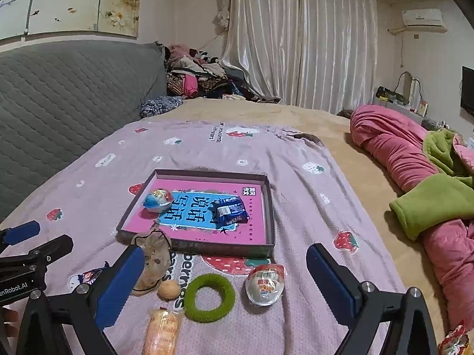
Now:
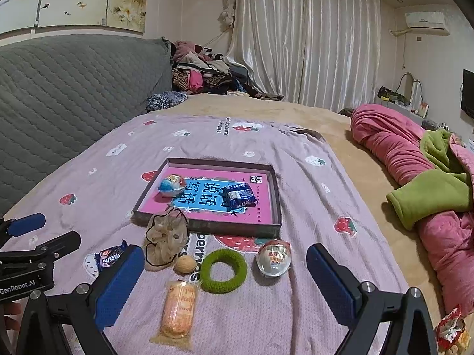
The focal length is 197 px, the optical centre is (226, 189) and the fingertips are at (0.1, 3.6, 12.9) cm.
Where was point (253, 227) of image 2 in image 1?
[243, 247]
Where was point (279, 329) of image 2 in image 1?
out of view
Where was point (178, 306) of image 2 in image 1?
[159, 337]
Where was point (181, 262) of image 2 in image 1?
[164, 289]
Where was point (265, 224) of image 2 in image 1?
[257, 244]
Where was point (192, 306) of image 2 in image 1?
[173, 337]
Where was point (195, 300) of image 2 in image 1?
[178, 330]
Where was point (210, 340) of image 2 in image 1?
out of view
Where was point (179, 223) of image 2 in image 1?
[162, 245]
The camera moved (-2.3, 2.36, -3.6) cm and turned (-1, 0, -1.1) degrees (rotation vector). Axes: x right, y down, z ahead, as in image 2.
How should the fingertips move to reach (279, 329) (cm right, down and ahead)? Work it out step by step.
Same point in image 1: out of view, so can't triangulate
Estimated depth ≈ 21.5 cm
Right of the camera ≈ 7.4 cm
Down from the camera ≈ 19.6 cm
From the fingertips = (right, down, depth) - fingertips = (7.4, 19.6, 21.5) - (0.1, 3.6, 12.9) = (7.3, 16.0, 8.6) cm
Would the fingertips close on that exact spot? no
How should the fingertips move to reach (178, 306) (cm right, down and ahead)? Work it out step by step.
Same point in image 1: (159, 337)
Lens distortion: too large to triangulate
Estimated depth ≈ 21.9 cm
Right of the camera ≈ -6.3 cm
Down from the camera ≈ 15.3 cm
From the fingertips = (right, down, depth) - fingertips = (-6.3, 15.3, 21.9) - (0.1, 3.6, 12.9) = (-6.4, 11.7, 9.0) cm
Would the fingertips close on that exact spot? no
